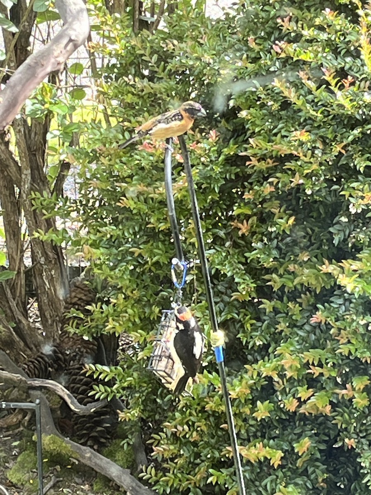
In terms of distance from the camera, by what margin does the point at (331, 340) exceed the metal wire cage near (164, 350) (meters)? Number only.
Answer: 0.26
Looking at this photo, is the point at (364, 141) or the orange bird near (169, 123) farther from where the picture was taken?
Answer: point at (364, 141)
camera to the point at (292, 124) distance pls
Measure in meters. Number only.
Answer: 1.70
